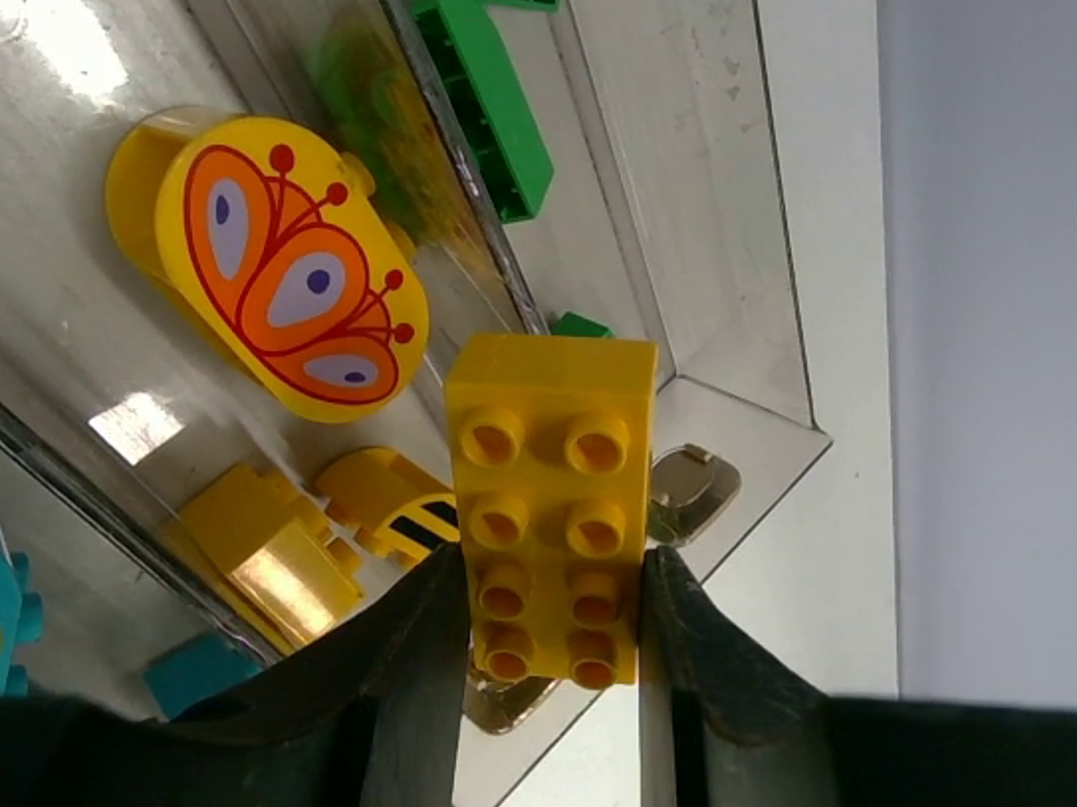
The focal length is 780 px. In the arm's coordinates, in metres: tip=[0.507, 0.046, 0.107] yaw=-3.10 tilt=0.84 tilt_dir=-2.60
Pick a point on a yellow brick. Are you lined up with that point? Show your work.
Yellow brick: pixel (552, 504)
Spot straight below the gripper: (544, 562)
Error right in the picture ≈ -0.009 m
Error up in the picture ≈ 0.022 m
Picture right, in the arm's axes = (cos(yaw), sin(yaw)) = (cos(-3.10), sin(-3.10)) = (-0.999, -0.042)
Picture up, in the arm's axes = (-sin(yaw), cos(yaw)) = (0.042, -0.999)
Move = error right * picture right + error up * picture up = -0.009 * (-0.999, -0.042) + 0.022 * (0.042, -0.999) = (0.010, -0.022) m
Goal = tip + move = (0.507, 0.046) + (0.010, -0.022) = (0.517, 0.024) m
Distance to move = sqrt(0.010^2 + (-0.022)^2) = 0.024 m
Lined up (within 0.02 m)? 0.024 >= 0.02, so no
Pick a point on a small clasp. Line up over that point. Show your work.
Small clasp: pixel (691, 486)
Spot straight below the gripper: (544, 562)
Error right in the picture ≈ 0.098 m
Error up in the picture ≈ -0.040 m (as if seen from straight overhead; perspective puts the point's pixel above the landing spot)
Picture right, in the arm's axes = (cos(yaw), sin(yaw)) = (cos(-3.10), sin(-3.10)) = (-0.999, -0.042)
Picture up, in the arm's axes = (-sin(yaw), cos(yaw)) = (0.042, -0.999)
Move = error right * picture right + error up * picture up = 0.098 * (-0.999, -0.042) + (-0.040) * (0.042, -0.999) = (-0.100, 0.036) m
Goal = tip + move = (0.507, 0.046) + (-0.100, 0.036) = (0.407, 0.082) m
Distance to move = sqrt((-0.100)^2 + 0.036^2) = 0.106 m
Lined up already (within 0.02 m)? 0.106 >= 0.02, so no
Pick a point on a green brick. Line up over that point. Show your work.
Green brick: pixel (484, 108)
Spot straight below the gripper: (544, 562)
Error right in the picture ≈ 0.024 m (as if seen from straight overhead; perspective puts the point's pixel left of the landing spot)
Error up in the picture ≈ 0.076 m
Picture right, in the arm's axes = (cos(yaw), sin(yaw)) = (cos(-3.10), sin(-3.10)) = (-0.999, -0.042)
Picture up, in the arm's axes = (-sin(yaw), cos(yaw)) = (0.042, -0.999)
Move = error right * picture right + error up * picture up = 0.024 * (-0.999, -0.042) + 0.076 * (0.042, -0.999) = (-0.021, -0.077) m
Goal = tip + move = (0.507, 0.046) + (-0.021, -0.077) = (0.486, -0.031) m
Distance to move = sqrt((-0.021)^2 + (-0.077)^2) = 0.080 m
Lined up already (within 0.02 m)? 0.080 >= 0.02, so no
